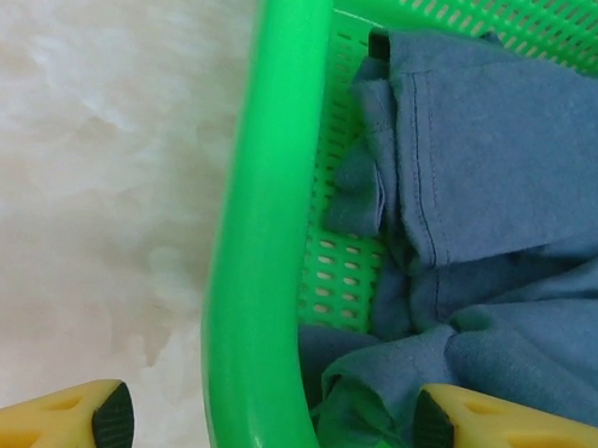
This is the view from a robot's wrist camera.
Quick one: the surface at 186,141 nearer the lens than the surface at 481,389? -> nope
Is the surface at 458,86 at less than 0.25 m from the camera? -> yep
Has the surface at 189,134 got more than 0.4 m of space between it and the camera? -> nope
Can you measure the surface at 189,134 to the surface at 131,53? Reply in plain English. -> Roughly 0.040 m in a straight line.
